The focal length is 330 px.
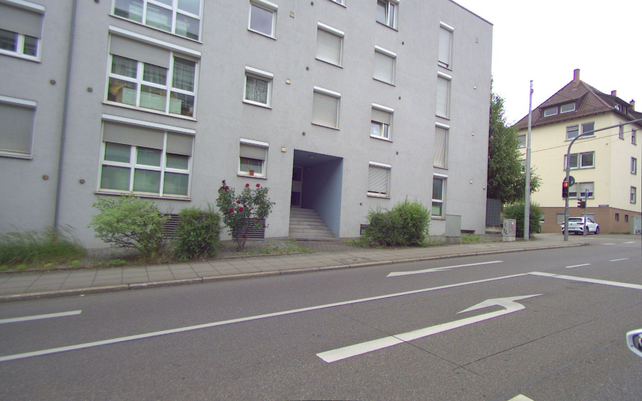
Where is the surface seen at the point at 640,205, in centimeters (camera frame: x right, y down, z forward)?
(3445, 23, 3582)

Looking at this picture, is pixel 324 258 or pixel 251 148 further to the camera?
pixel 251 148

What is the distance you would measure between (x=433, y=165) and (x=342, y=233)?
271 inches

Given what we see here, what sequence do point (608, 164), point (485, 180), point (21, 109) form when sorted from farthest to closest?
point (608, 164), point (485, 180), point (21, 109)

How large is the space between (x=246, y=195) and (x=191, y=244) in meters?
2.24

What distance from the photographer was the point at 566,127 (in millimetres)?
34289

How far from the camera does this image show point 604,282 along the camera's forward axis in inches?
272

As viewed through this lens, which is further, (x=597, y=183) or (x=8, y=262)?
(x=597, y=183)

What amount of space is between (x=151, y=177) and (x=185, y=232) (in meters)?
3.37

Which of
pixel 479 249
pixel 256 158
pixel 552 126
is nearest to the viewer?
pixel 479 249

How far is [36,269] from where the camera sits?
7.46 metres

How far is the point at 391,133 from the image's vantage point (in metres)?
16.6

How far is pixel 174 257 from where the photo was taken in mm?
9079

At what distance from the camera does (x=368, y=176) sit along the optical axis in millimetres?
15981

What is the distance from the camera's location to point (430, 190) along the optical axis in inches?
708

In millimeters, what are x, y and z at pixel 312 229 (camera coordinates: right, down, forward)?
(-494, 1155, 14982)

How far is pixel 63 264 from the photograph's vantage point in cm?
789

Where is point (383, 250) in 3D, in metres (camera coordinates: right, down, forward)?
(2.10, 1.60, 11.55)

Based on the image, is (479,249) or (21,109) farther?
(479,249)

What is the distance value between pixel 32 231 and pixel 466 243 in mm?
14411

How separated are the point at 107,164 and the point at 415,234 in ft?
38.1

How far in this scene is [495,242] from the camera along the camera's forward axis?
1492 centimetres

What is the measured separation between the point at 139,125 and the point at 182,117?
1.40 m
